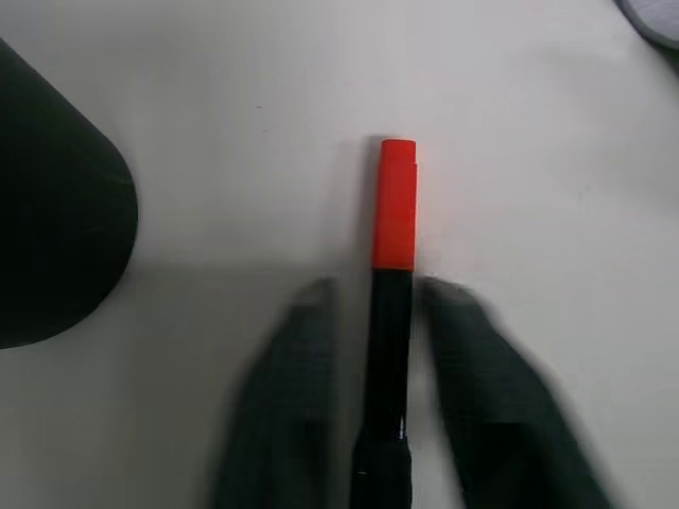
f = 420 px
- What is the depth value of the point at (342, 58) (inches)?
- I'd say 4.6 in.
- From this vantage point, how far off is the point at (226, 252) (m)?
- The camera is 0.107 m from the point at (226, 252).
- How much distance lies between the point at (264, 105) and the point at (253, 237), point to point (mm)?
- Roughly 37 mm.
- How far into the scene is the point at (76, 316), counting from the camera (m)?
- 0.101 m from the camera.
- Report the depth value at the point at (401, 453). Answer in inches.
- It's roughly 3.5 in from the lens.
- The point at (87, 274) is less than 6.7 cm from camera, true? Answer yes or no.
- No
